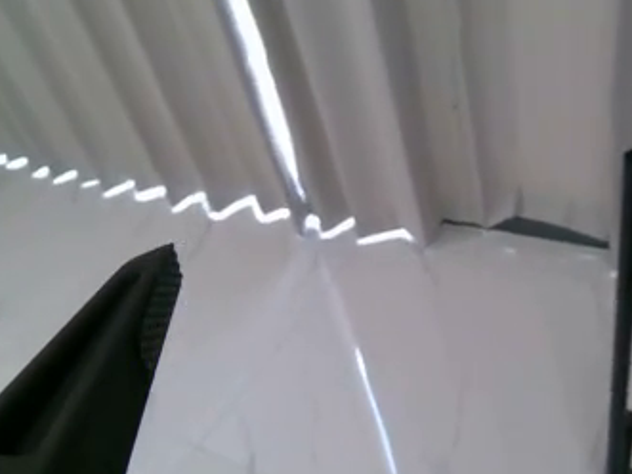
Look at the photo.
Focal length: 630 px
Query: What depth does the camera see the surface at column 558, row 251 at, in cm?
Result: It's roughly 158.6 cm from the lens.
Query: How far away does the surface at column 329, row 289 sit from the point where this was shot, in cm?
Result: That's 169.9 cm.
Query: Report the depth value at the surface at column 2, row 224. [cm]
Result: The camera is 246.7 cm from the surface at column 2, row 224.
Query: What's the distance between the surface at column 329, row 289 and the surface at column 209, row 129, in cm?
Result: About 63.5 cm, straight-line.
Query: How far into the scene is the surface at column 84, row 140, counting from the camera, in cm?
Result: 234.4 cm.
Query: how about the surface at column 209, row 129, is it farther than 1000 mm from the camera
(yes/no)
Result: Yes
